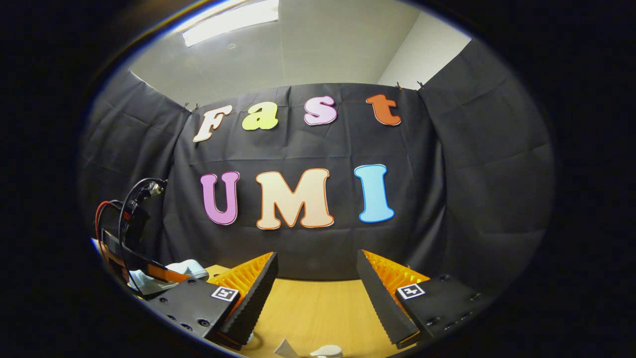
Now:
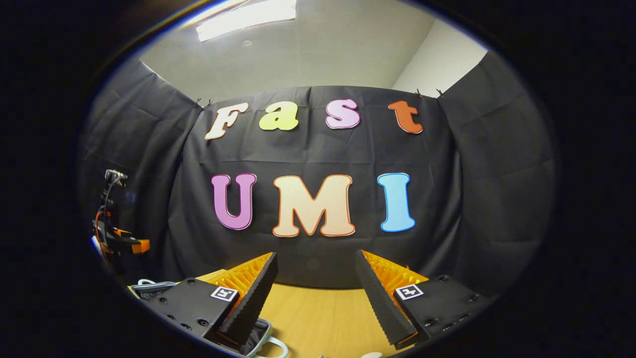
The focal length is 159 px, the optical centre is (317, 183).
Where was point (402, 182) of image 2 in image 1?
[379, 173]
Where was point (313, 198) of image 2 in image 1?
[292, 191]
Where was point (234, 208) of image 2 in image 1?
[222, 204]
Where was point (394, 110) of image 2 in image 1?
[372, 104]
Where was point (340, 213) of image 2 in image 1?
[319, 205]
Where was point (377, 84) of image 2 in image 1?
[359, 80]
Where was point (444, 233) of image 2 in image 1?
[428, 223]
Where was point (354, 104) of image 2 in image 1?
[331, 101]
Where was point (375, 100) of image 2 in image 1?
[353, 95]
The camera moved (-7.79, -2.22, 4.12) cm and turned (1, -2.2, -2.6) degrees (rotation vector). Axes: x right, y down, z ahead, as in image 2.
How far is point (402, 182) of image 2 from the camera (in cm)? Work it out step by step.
Match in image 1: (379, 173)
Lens distortion: too large to triangulate
Depth ≈ 73.0 cm
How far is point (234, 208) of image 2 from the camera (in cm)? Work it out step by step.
Match in image 1: (222, 204)
Lens distortion: too large to triangulate
Depth ≈ 74.4 cm
